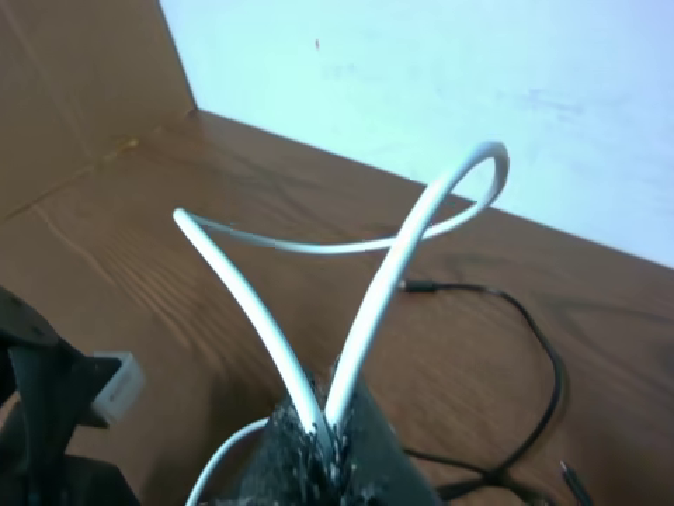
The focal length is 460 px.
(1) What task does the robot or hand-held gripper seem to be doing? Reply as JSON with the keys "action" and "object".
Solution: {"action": "holding or moving", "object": "white cable"}
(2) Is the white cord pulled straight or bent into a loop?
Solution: The white cord is bent into a loop.
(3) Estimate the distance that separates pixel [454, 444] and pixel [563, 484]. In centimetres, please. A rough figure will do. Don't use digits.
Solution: Eight centimetres.
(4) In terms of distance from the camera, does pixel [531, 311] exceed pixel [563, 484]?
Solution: Yes.
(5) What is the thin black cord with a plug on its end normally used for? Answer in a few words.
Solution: Connecting electronic devices
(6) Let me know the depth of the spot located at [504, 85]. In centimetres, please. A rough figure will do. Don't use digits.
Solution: Forty-six centimetres.
